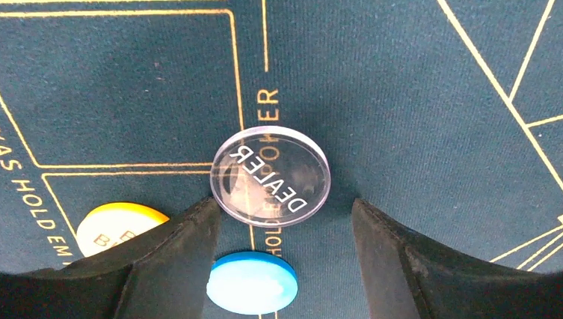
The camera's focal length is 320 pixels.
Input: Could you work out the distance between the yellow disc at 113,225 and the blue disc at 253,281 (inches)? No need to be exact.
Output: Roughly 3 in.
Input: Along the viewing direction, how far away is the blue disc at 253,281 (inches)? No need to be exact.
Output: 7 in or so.
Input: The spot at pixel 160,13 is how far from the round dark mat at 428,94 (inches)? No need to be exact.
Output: Just about 4 in.
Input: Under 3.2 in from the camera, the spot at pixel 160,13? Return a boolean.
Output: False
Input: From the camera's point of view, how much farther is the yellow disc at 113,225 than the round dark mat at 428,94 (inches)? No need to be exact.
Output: 1 in farther.
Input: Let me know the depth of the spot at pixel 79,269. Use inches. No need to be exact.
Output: About 3 in from the camera.
